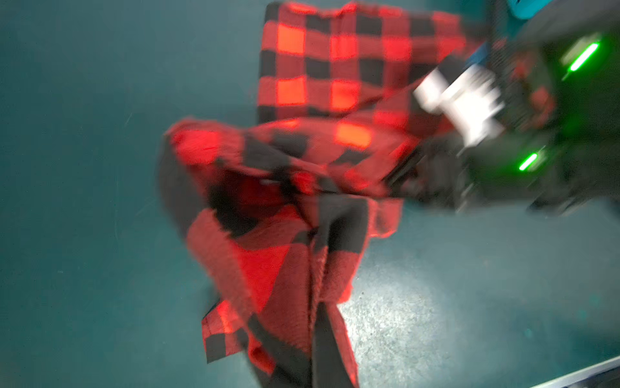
Question: Is point x=529, y=274 further away from the camera than point x=180, y=318?
Answer: yes

Question: Guess how far the red shirt at x=335, y=67 is from the lens.
Answer: approximately 29.9 cm

Question: Can you tell how far point x=381, y=246 is from the camera?
Answer: approximately 28.2 cm

